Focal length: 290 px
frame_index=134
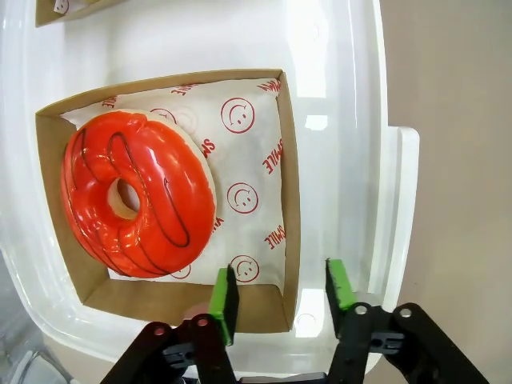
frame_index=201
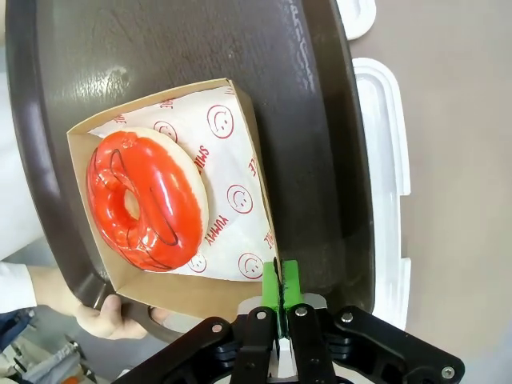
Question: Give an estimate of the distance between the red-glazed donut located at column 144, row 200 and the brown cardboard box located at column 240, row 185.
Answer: 5.2 cm

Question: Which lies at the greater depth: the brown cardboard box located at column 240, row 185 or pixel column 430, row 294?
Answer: Pixel column 430, row 294

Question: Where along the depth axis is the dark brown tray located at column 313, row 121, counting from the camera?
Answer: 16.0 cm

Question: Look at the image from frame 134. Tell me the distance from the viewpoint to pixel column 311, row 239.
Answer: 16.0 cm

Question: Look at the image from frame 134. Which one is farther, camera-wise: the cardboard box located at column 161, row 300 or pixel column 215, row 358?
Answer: The cardboard box located at column 161, row 300

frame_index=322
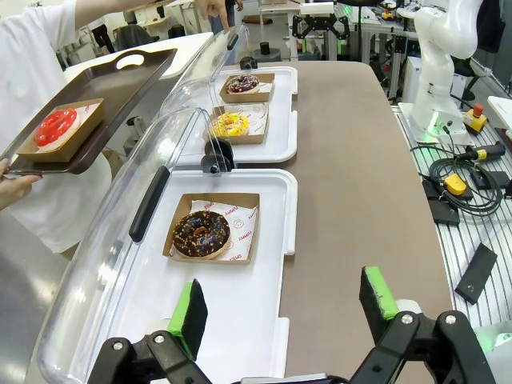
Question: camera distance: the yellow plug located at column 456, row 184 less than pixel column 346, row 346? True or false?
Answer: False

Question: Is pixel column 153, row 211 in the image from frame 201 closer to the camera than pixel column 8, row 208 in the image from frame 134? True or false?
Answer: True

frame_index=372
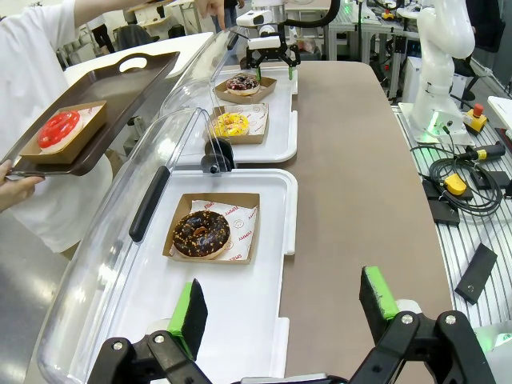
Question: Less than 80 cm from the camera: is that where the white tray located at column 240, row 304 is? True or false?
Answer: True

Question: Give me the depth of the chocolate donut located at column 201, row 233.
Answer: 45.1 cm

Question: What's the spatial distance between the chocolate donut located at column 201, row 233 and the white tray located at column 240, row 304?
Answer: 12.8 cm

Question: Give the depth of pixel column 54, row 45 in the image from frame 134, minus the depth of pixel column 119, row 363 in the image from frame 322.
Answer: 6.9 cm

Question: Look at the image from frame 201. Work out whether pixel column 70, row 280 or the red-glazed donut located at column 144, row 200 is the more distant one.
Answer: Pixel column 70, row 280

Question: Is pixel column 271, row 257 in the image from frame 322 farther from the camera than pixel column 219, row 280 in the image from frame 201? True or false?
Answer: True

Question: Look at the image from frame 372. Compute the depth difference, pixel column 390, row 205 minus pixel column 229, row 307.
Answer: 9.2 cm

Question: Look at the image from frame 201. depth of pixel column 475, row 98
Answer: 29.6 cm

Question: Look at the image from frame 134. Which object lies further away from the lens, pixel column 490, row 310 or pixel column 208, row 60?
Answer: Pixel column 490, row 310

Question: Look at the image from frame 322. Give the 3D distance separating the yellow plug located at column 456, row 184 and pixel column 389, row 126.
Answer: 24.3 cm

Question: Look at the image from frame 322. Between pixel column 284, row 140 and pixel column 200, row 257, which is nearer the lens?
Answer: Pixel column 200, row 257

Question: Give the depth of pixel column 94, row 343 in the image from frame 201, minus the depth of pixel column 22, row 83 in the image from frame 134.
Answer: 235.8 cm

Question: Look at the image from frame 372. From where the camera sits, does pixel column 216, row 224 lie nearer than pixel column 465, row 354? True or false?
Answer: False

